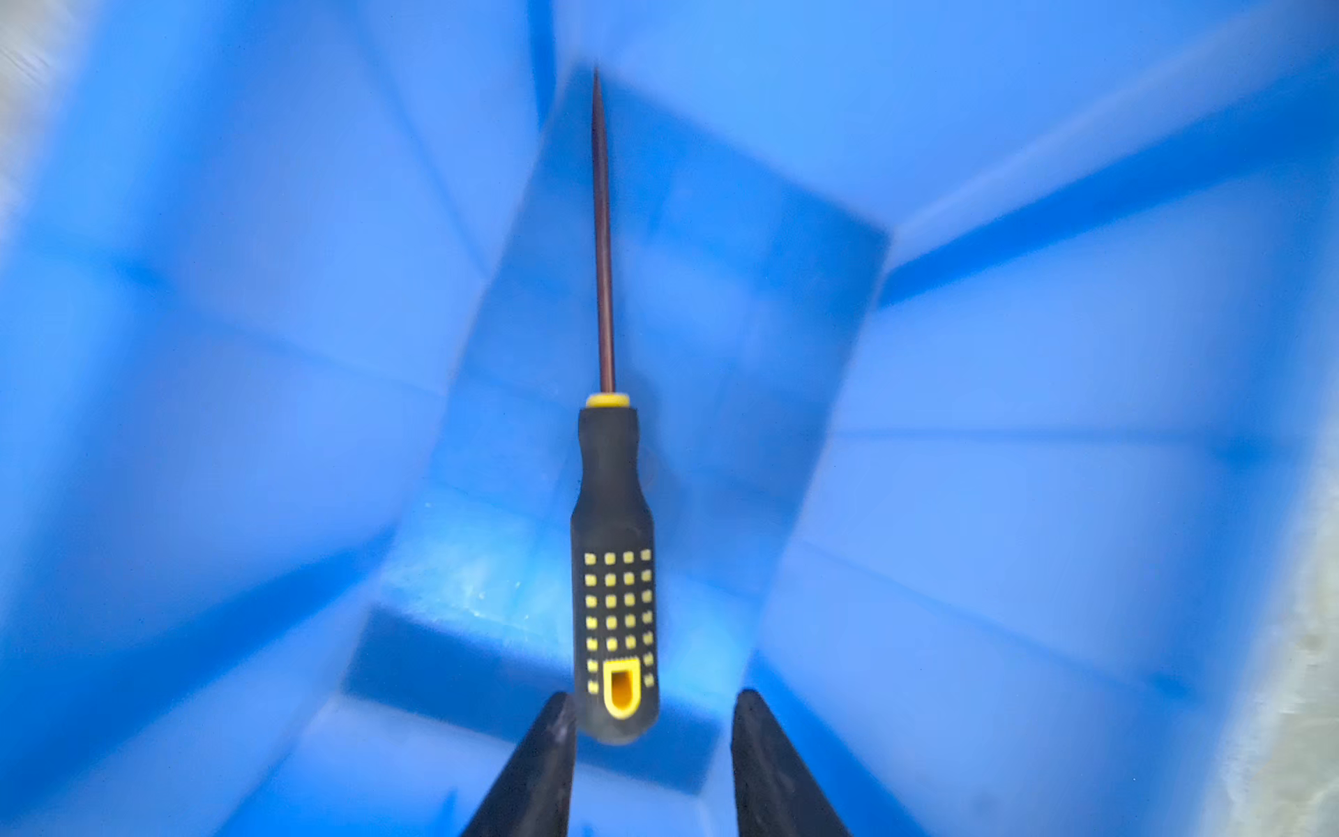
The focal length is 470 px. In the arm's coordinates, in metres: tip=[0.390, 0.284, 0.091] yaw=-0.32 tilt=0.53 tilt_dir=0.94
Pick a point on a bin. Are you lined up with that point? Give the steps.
Bin: pixel (1016, 364)
Going straight down, the gripper lands at: (635, 636)
Error right in the image ≈ 0.081 m
Error up in the image ≈ 0.066 m
Image right, in the arm's axes = (cos(yaw), sin(yaw)) = (cos(-0.32), sin(-0.32)) = (0.949, -0.315)
Image up, in the arm's axes = (-sin(yaw), cos(yaw)) = (0.315, 0.949)
Move = error right × image right + error up × image up = 0.081 × (0.949, -0.315) + 0.066 × (0.315, 0.949) = (0.098, 0.037) m
Target = tip + move = (0.390, 0.284) + (0.098, 0.037) = (0.488, 0.321) m
Length of the move = √(0.098² + 0.037²) = 0.105 m
Lined up (within 0.02 m)? 0.105 ≥ 0.02, so no
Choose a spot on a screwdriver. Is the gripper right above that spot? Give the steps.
Screwdriver: pixel (611, 566)
Going straight down, the gripper lands at: (635, 636)
Error right in the image ≈ -0.007 m
Error up in the image ≈ 0.018 m
Image right, in the arm's axes = (cos(yaw), sin(yaw)) = (cos(-0.32), sin(-0.32)) = (0.949, -0.315)
Image up, in the arm's axes = (-sin(yaw), cos(yaw)) = (0.315, 0.949)
Move = error right × image right + error up × image up = -0.007 × (0.949, -0.315) + 0.018 × (0.315, 0.949) = (-0.001, 0.019) m
Target = tip + move = (0.390, 0.284) + (-0.001, 0.019) = (0.389, 0.303) m
Length of the move = √((-0.001)² + 0.019²) = 0.019 m
Lined up (within 0.02 m)? 0.019 < 0.02, so yes
